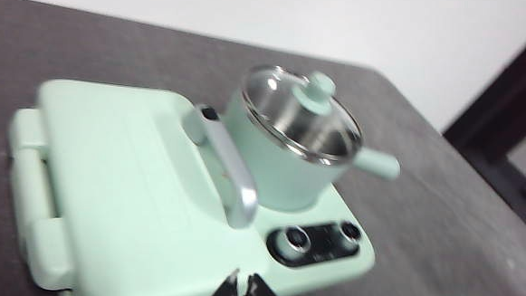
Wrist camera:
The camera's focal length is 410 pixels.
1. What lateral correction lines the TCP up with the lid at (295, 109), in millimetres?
Right: 56 millimetres
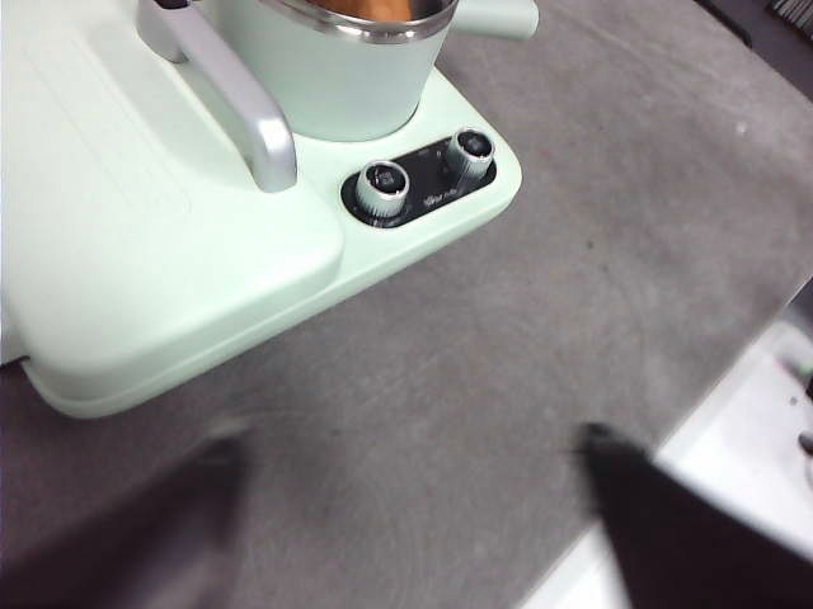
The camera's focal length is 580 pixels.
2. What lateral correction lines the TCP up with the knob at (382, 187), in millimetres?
Left: 22 millimetres
